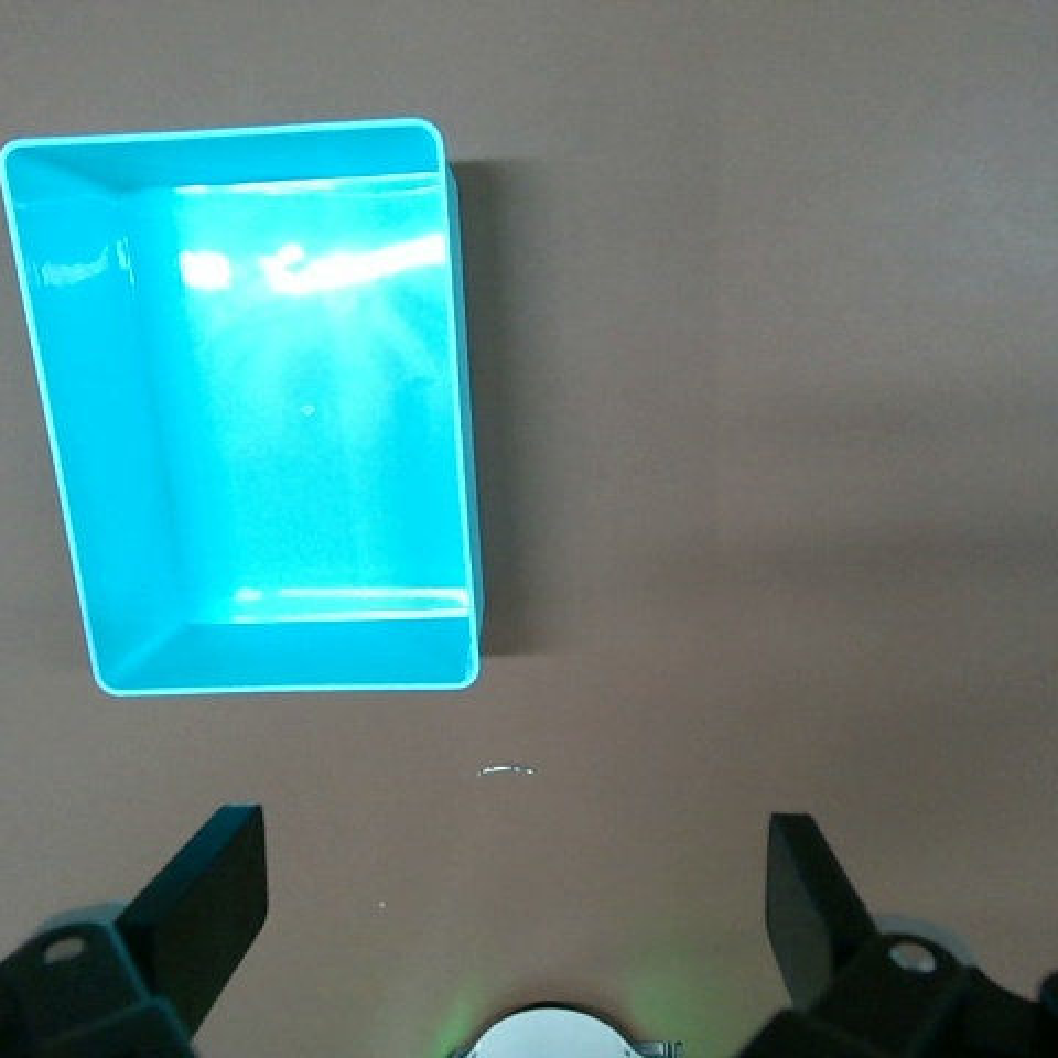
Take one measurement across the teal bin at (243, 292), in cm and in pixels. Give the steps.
Physical span ≈ 32.2 cm
Edge pixels: (225, 131), (260, 688)
Apparent span = √((260 - 225)² + (688 - 131)²) = 558 px
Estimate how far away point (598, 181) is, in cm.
54.1
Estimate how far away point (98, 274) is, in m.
0.532
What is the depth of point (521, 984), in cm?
69.4
